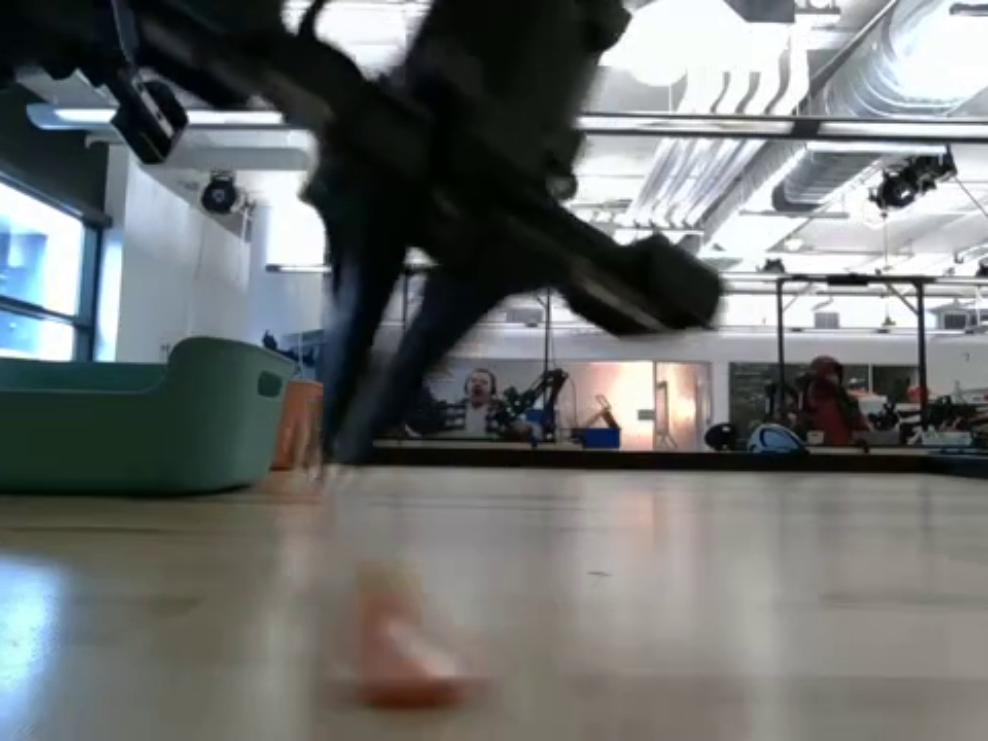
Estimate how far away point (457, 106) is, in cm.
17.9
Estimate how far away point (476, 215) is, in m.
0.202
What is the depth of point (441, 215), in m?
0.253
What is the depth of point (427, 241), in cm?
26.8
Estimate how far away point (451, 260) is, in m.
0.198
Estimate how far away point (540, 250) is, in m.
0.177
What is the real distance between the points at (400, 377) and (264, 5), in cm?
9.0
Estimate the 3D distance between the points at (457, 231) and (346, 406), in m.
0.107
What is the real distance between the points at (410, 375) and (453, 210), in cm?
9.5
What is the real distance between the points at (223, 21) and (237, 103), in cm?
5.6
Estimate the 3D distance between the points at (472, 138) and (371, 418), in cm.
8.6
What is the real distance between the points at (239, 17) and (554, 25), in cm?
8.0
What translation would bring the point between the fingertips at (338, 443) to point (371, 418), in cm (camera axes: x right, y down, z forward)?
1.0, -0.7, -0.4
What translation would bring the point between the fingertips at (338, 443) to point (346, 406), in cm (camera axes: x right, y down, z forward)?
0.4, -1.0, -0.8
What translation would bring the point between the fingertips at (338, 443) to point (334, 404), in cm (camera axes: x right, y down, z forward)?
0.1, -1.1, -0.9
